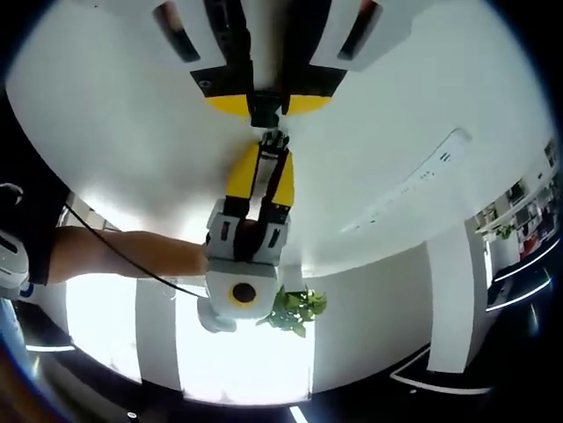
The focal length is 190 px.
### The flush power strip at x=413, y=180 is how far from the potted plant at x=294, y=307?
It's about 74 cm.

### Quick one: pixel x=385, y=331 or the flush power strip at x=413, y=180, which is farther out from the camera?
That's pixel x=385, y=331.

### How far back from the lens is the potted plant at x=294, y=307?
It's 74 cm away.

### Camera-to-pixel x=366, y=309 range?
It's roughly 185 cm from the lens.

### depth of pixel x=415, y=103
It's about 11 cm away.

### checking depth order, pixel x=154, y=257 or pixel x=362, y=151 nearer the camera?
It's pixel x=362, y=151.

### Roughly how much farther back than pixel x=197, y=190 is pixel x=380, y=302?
Depth difference is 163 cm.

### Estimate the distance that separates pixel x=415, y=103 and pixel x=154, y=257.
Approximately 39 cm.

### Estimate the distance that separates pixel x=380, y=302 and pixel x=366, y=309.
Looks like 22 cm.

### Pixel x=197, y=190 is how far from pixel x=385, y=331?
I'd say 274 cm.

